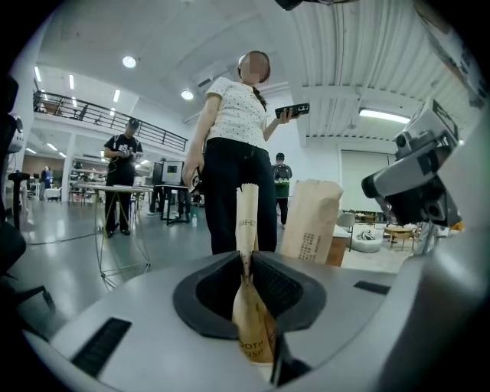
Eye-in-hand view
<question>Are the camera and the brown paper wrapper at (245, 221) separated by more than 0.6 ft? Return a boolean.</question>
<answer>False</answer>
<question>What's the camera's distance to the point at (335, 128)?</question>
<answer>7.7 ft.</answer>
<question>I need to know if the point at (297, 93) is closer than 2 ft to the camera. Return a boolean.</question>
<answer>False</answer>
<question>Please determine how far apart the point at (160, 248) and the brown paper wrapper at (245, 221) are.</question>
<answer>4.8 ft.</answer>
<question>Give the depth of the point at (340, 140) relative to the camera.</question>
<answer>8.8 ft.</answer>
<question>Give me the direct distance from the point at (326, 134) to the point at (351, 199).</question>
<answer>6.7 ft.</answer>
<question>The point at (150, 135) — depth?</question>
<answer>12.8 ft.</answer>
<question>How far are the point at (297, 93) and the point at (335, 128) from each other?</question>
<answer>5.9 ft.</answer>
